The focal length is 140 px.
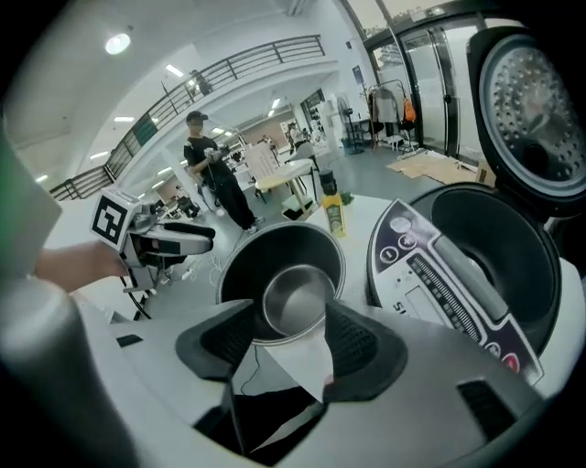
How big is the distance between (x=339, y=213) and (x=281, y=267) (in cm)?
21.1

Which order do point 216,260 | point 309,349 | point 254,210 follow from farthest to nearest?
point 254,210
point 216,260
point 309,349

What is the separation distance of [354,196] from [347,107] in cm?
348.1

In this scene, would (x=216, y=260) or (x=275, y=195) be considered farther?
(x=275, y=195)

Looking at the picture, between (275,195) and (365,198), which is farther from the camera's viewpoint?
(275,195)

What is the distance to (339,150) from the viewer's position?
359.5 cm

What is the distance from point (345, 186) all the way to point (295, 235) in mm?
2043

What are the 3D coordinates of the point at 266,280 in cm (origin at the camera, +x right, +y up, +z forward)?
(-6.3, -13.0, 35.2)

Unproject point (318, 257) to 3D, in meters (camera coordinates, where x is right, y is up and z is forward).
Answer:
(0.064, -0.062, 0.319)

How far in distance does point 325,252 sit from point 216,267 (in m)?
1.899

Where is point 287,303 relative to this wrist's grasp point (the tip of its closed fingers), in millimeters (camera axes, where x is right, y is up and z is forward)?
(-2, -121, 201)

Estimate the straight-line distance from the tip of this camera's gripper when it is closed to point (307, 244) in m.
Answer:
0.216

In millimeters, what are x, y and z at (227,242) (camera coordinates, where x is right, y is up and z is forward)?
(-1048, -193, 2171)

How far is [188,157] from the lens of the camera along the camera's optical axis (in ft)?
3.843

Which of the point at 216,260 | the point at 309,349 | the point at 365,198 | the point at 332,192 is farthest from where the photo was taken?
the point at 216,260

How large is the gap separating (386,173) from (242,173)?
2.510 meters

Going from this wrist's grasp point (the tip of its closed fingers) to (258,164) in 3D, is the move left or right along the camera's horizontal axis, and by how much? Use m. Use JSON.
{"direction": "left", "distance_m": 0.293}

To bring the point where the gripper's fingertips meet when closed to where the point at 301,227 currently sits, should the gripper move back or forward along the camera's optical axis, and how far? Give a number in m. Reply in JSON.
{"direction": "forward", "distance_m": 0.184}

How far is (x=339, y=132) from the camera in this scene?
11.705ft

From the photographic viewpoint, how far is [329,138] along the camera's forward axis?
13.435 ft

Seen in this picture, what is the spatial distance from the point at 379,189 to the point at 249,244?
6.574 ft

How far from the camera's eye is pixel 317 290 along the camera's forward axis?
30.8cm

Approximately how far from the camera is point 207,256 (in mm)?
2055

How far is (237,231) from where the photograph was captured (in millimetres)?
2299

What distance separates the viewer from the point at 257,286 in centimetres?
32.9

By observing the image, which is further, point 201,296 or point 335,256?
point 201,296

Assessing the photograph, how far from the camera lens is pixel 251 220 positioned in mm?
2057
